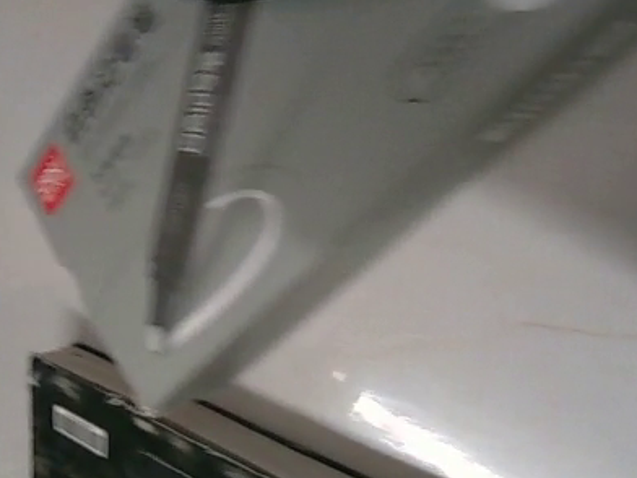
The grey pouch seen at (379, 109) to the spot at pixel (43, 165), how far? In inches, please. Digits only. 4.2
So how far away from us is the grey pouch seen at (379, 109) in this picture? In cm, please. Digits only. 12.6
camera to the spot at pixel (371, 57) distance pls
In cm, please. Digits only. 12.5
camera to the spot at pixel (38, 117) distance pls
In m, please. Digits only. 0.232
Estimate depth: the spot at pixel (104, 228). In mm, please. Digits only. 168
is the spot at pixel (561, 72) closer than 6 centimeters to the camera nope
